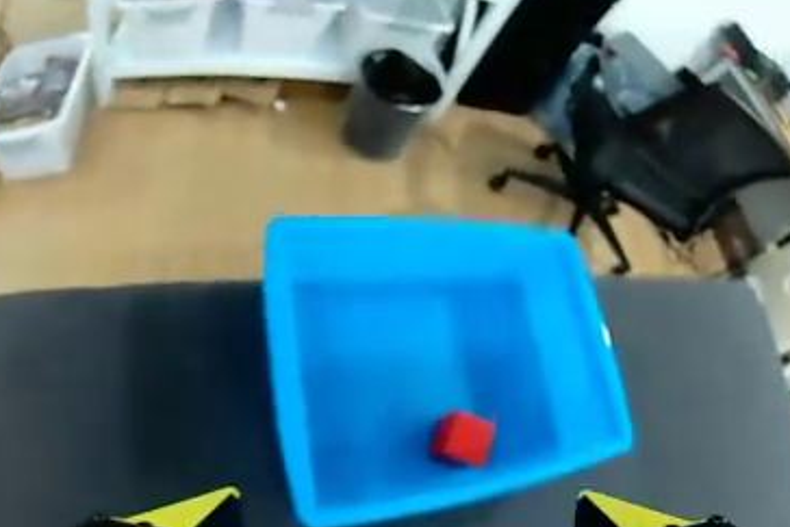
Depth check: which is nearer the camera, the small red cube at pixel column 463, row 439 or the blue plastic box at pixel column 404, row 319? The small red cube.
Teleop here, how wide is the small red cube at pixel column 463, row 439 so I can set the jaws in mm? Best guess: 39 millimeters.
